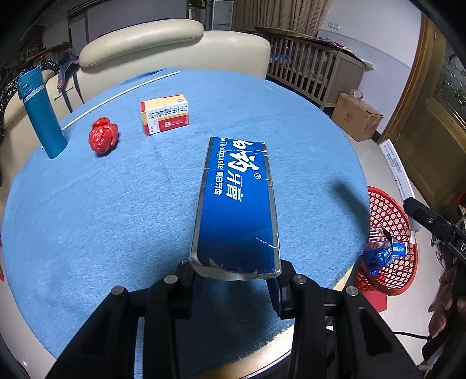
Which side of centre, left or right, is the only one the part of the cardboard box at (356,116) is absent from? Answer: left
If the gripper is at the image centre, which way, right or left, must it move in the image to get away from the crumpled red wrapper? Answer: right
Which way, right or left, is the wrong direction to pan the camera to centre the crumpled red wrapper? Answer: right
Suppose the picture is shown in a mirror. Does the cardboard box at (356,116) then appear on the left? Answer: yes
